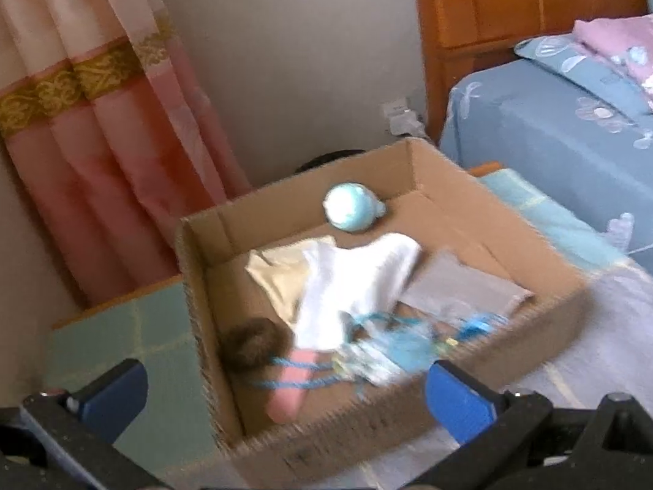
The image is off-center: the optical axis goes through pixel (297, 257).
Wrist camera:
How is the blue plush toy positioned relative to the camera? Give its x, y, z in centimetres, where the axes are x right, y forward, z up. (6.0, 41.8, 4.8)
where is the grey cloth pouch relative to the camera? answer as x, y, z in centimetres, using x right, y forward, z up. (12.6, 33.4, -2.5)
